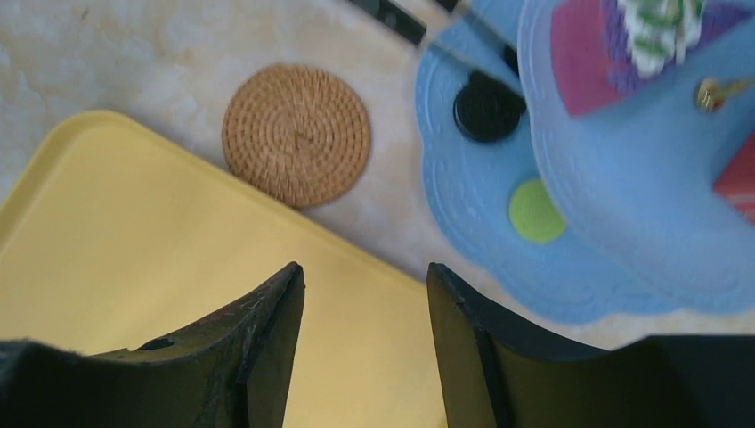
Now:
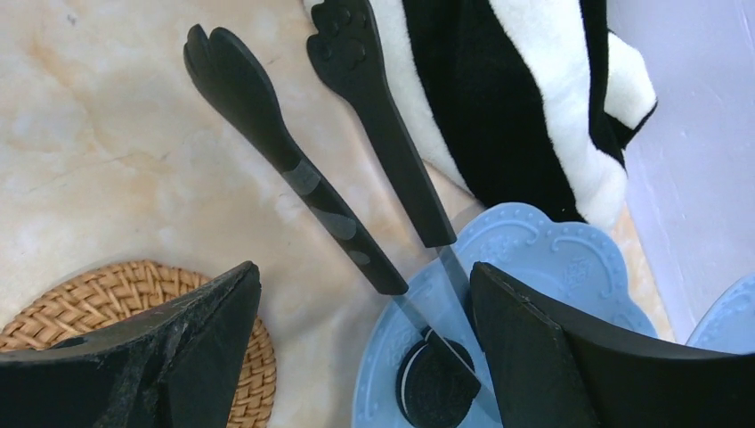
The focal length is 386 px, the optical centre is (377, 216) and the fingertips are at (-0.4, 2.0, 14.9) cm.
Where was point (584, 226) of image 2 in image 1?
out of view
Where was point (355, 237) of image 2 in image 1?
[380, 6]
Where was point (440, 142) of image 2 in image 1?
out of view
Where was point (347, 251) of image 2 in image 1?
[382, 20]
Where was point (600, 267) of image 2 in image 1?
out of view
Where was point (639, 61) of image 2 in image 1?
out of view
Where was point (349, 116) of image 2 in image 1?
out of view
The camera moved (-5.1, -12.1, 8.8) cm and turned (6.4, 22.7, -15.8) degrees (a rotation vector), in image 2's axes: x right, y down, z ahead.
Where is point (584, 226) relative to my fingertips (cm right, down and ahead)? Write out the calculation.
Same point in image 1: out of view, so can't triangulate
Estimated depth ≈ 24.8 cm
Right of the camera = (x - centre x) * depth / focal length = (584 - 377) * 24.8 / 386 = 13.3 cm
Down from the camera = (y - centre y) * depth / focal length = (226 - 216) * 24.8 / 386 = 0.6 cm
From the fingertips = (right, down, depth) - fingertips = (13.3, 0.6, 24.8) - (-0.4, 2.0, 14.9) = (13.7, -1.4, 9.9) cm
Between the fingers? no
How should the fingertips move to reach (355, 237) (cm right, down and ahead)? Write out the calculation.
Same point in image 1: (380, 6)
Lens distortion: small
With the camera's turn undone = (380, 6) rotated by (-6.4, -22.7, 15.8) degrees = (279, 38)
Disparity in y = 38 - 237 = -199 px
Pixels from centre = 38 - 216 = -178 px
Depth = (focal length * move down - pixels from centre * move ahead) / disparity = (386 * (-12.1) - (-178) * 8.8) / (-199) = (-4670.6 - (-1566.4)) / (-199) = -3104.2 / (-199) = 15.6 cm
Right of the camera = (x - centre x) * depth / focal length = (355 - 377) * 15.6 / 386 = -0.9 cm
Down from the camera = (y - centre y) * depth / focal length = (237 - 216) * 15.6 / 386 = 0.8 cm
From the fingertips = (right, down, depth) - fingertips = (-0.9, 0.8, 15.6) - (-0.4, 2.0, 14.9) = (-0.5, -1.2, 0.7) cm
Between the fingers? maybe
